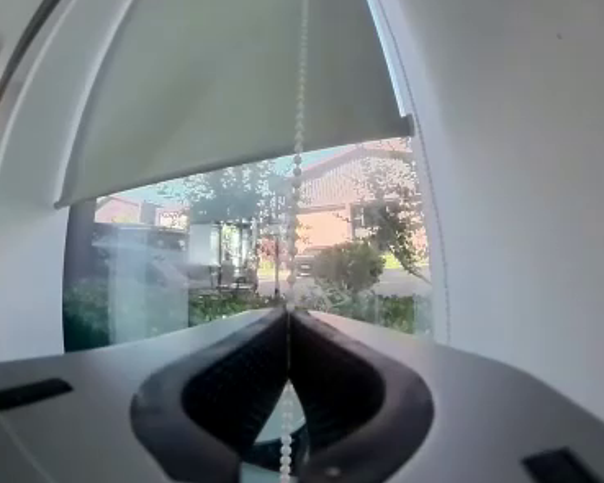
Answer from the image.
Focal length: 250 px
Find the distance between pixel column 279, row 326 and the camera. Measure in centimetres.
10.1 cm.
Find the real distance, not the image one, between pixel column 360, row 326 and pixel column 244, row 336. Measure in centimetres.
4.4 cm.
Give me the depth of pixel column 172, row 349. Measure in centimetres.
7.2 cm.
Pixel column 197, row 331 — depth in centimetres?
8.5 cm.
What depth would a depth sensor at the camera report for pixel column 244, row 336 in centimetres?
8.6 cm.
